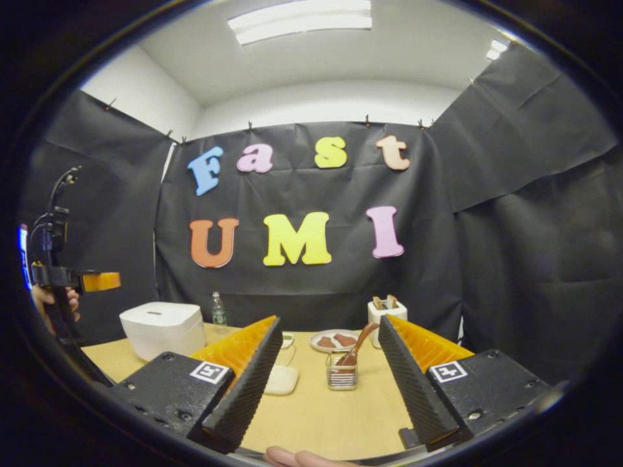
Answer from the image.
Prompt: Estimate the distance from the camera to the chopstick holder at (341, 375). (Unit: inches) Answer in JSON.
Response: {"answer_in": 15.1}

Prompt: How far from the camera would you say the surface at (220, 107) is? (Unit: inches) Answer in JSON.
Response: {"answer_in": 64.3}

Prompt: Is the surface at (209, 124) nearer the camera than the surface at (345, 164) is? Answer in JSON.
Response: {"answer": false}

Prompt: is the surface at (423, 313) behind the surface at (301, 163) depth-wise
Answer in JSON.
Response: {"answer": false}

